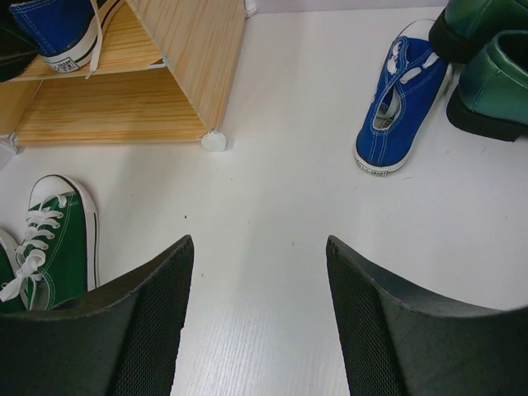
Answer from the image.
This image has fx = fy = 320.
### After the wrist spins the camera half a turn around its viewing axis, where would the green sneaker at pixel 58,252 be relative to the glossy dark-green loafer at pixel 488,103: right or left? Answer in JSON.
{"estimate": "right"}

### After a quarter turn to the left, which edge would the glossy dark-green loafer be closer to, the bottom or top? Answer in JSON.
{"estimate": "top"}

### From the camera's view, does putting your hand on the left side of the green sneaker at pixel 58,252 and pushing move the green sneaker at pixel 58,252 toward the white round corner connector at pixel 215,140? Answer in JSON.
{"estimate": "yes"}

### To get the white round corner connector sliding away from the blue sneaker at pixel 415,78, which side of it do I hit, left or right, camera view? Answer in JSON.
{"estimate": "right"}

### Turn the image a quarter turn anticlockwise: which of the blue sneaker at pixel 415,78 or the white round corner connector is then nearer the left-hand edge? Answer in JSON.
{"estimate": "the blue sneaker"}

